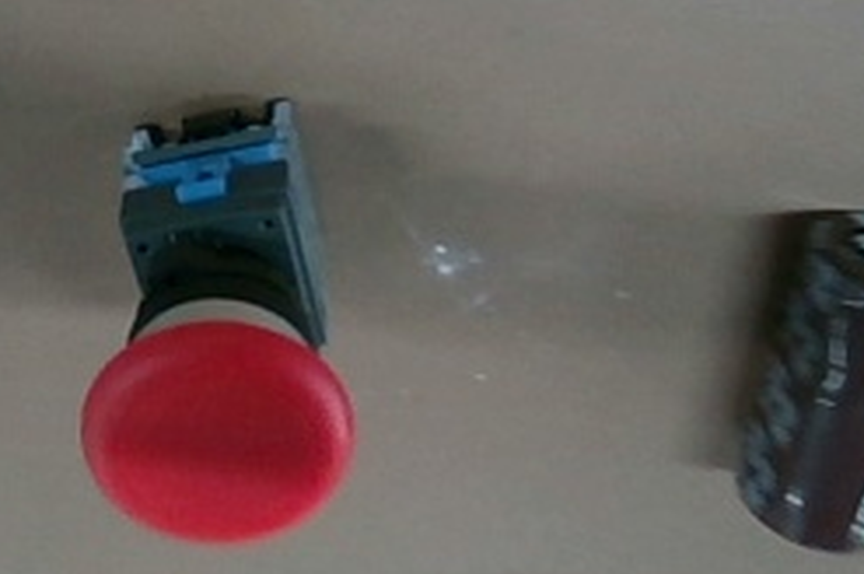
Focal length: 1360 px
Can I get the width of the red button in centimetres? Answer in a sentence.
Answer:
The red button is approximately 3.8 cm in width.
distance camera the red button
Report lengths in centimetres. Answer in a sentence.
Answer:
In this image, the depth of the red button is roughly 19.0 cm.
